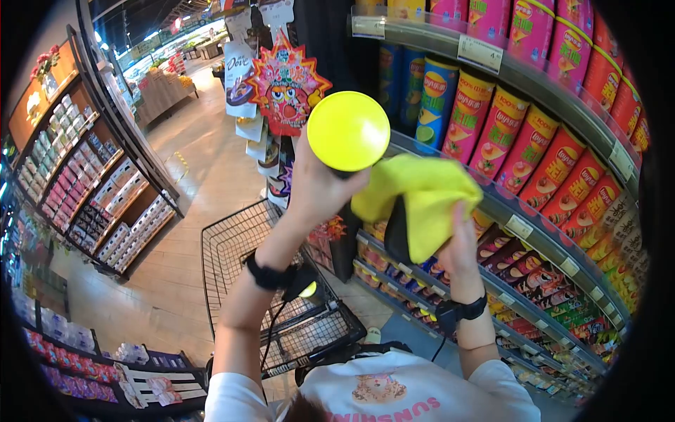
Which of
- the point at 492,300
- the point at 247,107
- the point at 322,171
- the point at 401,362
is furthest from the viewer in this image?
the point at 492,300

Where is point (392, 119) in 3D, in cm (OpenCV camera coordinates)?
(17.1, -21.0, 51.7)

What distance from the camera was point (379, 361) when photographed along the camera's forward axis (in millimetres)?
336

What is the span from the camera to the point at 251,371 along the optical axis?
8.43 inches

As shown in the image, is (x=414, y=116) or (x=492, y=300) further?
(x=492, y=300)

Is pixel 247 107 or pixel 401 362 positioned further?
pixel 247 107

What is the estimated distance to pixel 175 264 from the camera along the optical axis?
1553 millimetres

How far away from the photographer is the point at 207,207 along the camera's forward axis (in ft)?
6.169

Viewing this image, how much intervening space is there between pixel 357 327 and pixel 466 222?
14.10 inches

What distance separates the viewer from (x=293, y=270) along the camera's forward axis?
0.310 m

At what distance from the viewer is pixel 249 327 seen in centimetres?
25.9

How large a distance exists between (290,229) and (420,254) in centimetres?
19.5

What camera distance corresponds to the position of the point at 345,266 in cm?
115.0

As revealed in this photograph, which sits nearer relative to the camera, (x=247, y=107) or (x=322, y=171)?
(x=322, y=171)

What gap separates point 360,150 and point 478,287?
299mm

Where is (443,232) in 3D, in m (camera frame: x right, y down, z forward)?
(0.164, 0.044, 0.270)

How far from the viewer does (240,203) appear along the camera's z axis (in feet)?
6.373

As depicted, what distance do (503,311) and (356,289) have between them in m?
1.030

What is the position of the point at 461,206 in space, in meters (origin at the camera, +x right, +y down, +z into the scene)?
(0.174, 0.007, 0.241)

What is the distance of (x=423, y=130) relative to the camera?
1.328 feet

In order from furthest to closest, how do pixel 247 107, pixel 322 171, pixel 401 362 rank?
pixel 247 107 > pixel 401 362 > pixel 322 171

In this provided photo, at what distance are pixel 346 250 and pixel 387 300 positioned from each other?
1.773ft

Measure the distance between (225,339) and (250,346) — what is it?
0.038 meters
